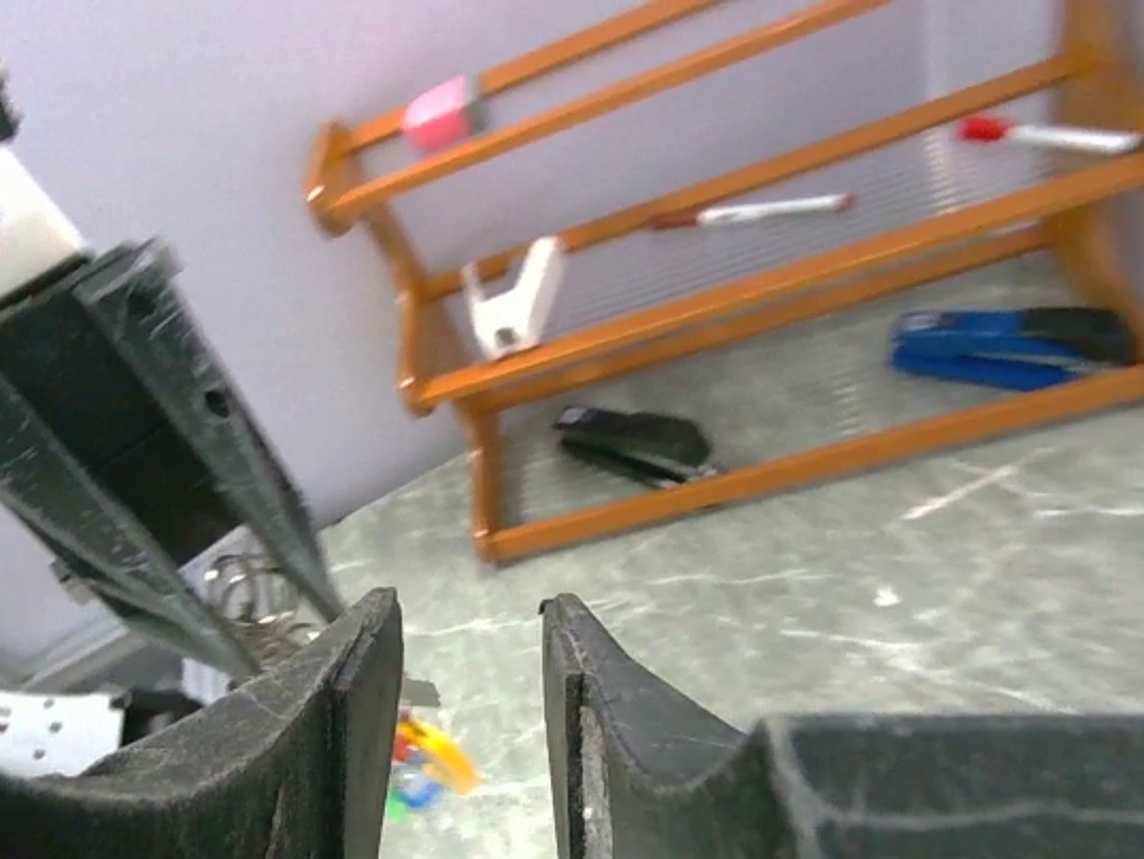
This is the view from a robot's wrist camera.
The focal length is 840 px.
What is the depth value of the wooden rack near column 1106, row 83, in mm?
Estimated at 521 mm.

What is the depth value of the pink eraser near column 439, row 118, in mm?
Estimated at 521 mm.

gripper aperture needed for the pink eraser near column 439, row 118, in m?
Looks like 0.052 m.

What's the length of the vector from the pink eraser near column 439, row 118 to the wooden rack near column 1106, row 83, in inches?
My estimate is 16.6 in.

